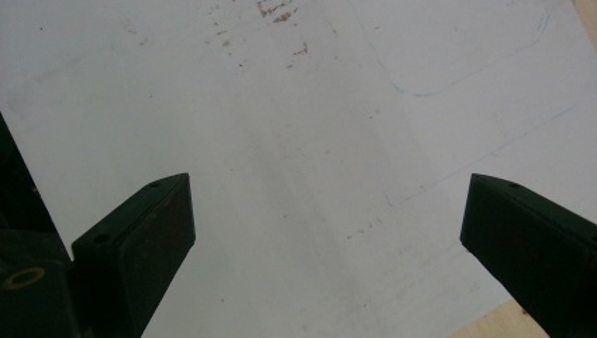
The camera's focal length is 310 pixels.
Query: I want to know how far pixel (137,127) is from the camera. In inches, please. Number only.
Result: 9.7
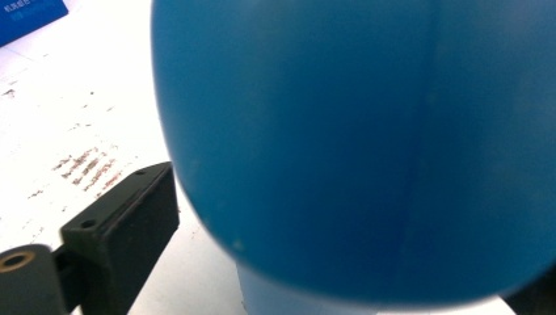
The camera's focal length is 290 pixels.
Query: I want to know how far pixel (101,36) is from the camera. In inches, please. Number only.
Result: 12.5
